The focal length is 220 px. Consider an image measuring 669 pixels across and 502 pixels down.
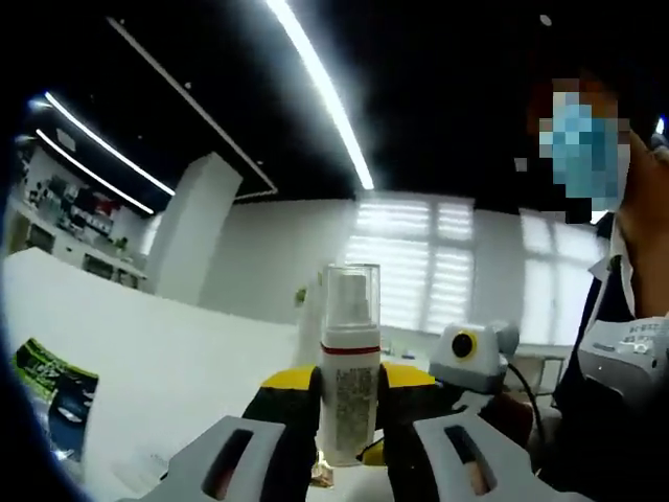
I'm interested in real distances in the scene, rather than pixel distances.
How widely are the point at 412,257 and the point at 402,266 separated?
0.512 ft

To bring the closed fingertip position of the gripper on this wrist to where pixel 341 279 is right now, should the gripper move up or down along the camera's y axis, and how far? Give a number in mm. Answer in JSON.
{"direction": "up", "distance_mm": 43}

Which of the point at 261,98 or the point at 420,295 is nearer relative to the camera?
the point at 261,98

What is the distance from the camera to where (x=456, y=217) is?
8.446 ft

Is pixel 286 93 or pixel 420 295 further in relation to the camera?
pixel 420 295

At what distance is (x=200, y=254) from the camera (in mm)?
2433

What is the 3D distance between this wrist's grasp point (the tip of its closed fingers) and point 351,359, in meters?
0.025

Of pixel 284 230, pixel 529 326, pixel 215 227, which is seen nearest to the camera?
pixel 529 326

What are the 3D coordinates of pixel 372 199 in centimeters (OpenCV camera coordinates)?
(39.1, -92.1, 300.5)

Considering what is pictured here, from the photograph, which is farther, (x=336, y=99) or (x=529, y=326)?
(x=529, y=326)

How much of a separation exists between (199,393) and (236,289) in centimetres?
333.9

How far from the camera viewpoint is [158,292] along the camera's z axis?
1881 millimetres

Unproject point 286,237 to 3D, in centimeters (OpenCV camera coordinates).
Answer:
(-85.6, -40.0, 319.4)

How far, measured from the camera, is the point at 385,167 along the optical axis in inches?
103.31

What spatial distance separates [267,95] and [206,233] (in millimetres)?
1859

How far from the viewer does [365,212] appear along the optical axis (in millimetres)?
2967

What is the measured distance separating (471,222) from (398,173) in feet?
3.770

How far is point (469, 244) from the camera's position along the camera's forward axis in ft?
7.939

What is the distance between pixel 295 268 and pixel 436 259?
1843 mm

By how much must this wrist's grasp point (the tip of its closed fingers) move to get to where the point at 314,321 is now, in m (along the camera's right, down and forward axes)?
(-0.036, 0.021, 0.149)

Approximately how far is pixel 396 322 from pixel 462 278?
933mm

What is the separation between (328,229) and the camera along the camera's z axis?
119.75 inches

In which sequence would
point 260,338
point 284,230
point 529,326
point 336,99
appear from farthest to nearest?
point 284,230, point 529,326, point 336,99, point 260,338

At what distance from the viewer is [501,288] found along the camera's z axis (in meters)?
2.138

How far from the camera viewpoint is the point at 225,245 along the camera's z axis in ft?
11.712

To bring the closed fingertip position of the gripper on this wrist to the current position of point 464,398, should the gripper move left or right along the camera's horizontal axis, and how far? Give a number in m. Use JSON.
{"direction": "right", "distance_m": 0.102}

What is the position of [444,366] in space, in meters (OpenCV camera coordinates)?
(0.098, 0.099, 0.185)
